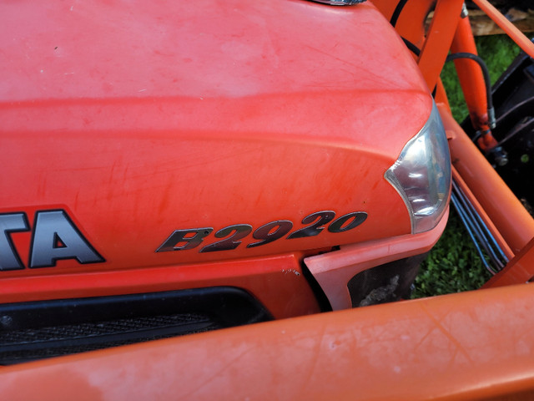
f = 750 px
Query: In this picture, how far from the camera is pixel (92, 340)? A rough figure will do. Answer in a sentence.
Result: The camera sees pixel (92, 340) at a depth of 1.20 meters.
Query: What's the depth to the black rubber hose located at (486, 80)? A rough figure will do. Answer in a sentence.
Result: From where the picture was taken, the black rubber hose located at (486, 80) is about 1.75 meters away.
Query: What's the 3D distance the black rubber hose located at (486, 80) to the clear headlight lens located at (425, 175)? A rough figure will do. Reply in plain English.
Result: Straight-line distance, the black rubber hose located at (486, 80) to the clear headlight lens located at (425, 175): 0.70 meters.
Query: What's the z-distance of pixel (531, 173) from the camera? A rough figure will do. Answer in a sentence.
Result: Along the camera's viewing axis, pixel (531, 173) is 1.83 meters out.
Query: the depth at the clear headlight lens located at (425, 175)? A rough figure will do. Answer in a sentence.
Result: The depth at the clear headlight lens located at (425, 175) is 1.15 meters.
Query: If I'm looking through this camera, how far away is pixel (212, 292)? A rough figure will do. Answer in a sentence.
Result: The range from the camera to pixel (212, 292) is 1.17 meters.
Query: Compute the depth of pixel (133, 183) in camera coordinates. A rough figure will do. Answer in a sentence.
Result: Along the camera's viewing axis, pixel (133, 183) is 1.04 meters out.
Query: What is the Euclidean distance between pixel (133, 183) and pixel (92, 340)? A rough figure will do. Answer in a sentence.
Result: The distance of pixel (133, 183) from pixel (92, 340) is about 0.31 meters.
